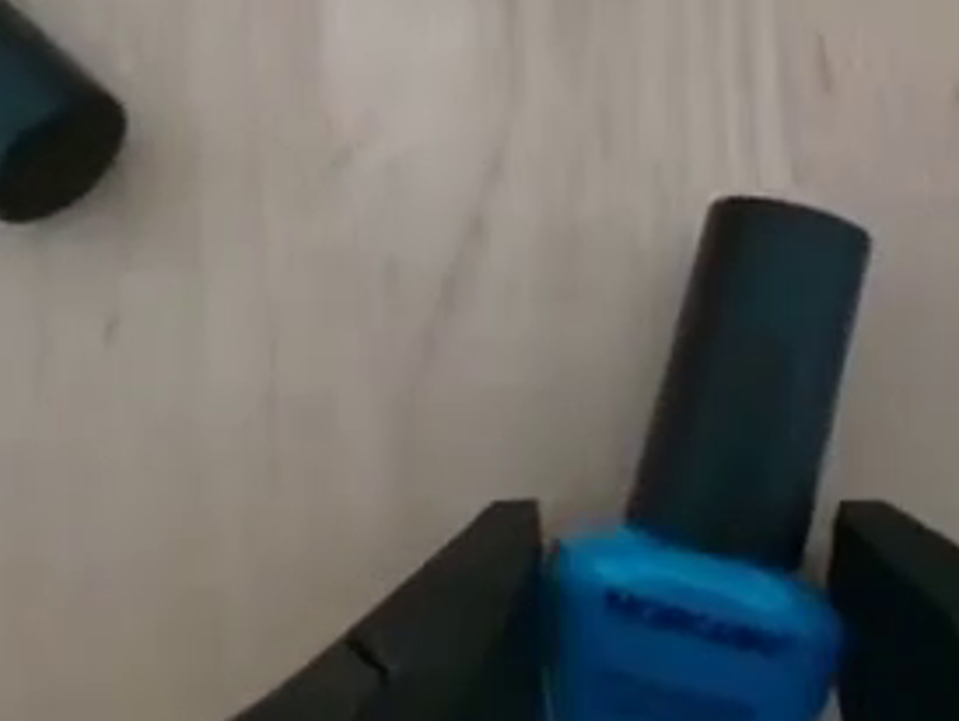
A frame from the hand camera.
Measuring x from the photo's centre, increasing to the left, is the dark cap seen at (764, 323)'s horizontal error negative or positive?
Negative.

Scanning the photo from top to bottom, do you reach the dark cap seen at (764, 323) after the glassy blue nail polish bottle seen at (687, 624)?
No.

